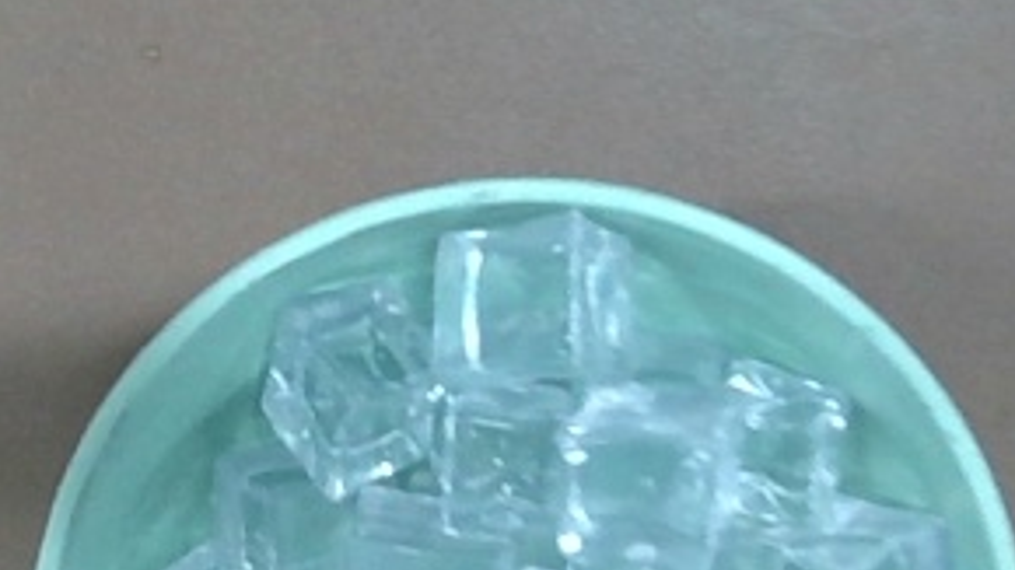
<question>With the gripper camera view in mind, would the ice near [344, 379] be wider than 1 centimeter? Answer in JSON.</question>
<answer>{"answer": true}</answer>
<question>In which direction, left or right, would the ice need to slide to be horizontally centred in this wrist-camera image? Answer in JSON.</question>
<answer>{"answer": "right"}</answer>
